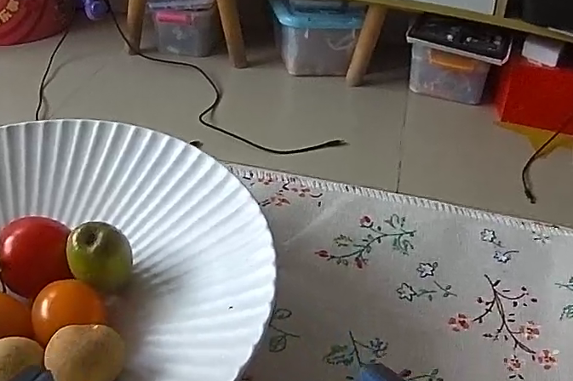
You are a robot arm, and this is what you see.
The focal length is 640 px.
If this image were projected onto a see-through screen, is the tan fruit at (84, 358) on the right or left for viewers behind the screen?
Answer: Right.
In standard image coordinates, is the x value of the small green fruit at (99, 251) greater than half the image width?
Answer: No.
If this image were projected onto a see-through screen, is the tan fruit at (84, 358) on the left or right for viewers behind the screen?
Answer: Right.
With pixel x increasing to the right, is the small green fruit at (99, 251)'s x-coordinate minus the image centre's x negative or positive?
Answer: Negative.
